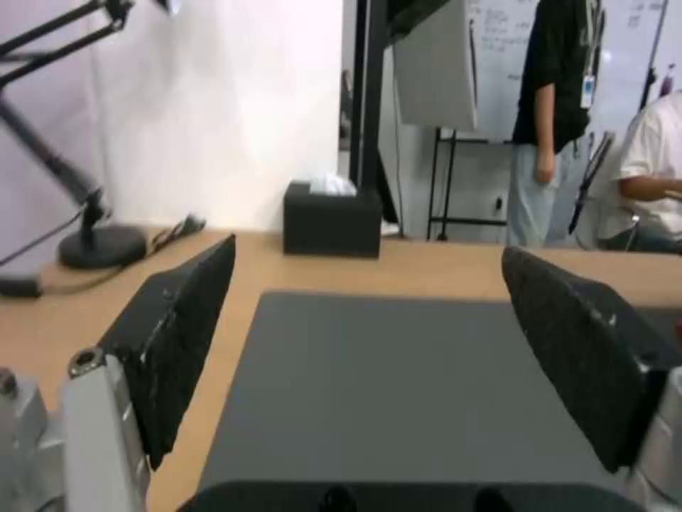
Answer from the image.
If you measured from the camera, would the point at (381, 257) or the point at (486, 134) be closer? point at (381, 257)
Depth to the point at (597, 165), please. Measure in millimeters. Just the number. 2055
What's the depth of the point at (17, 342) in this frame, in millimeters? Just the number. 448
